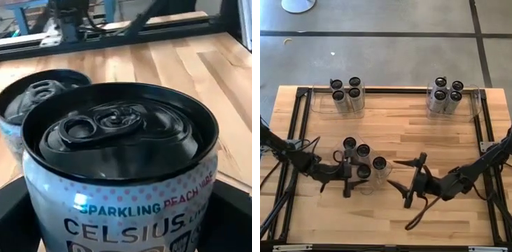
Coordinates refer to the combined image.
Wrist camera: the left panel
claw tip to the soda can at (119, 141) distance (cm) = 4
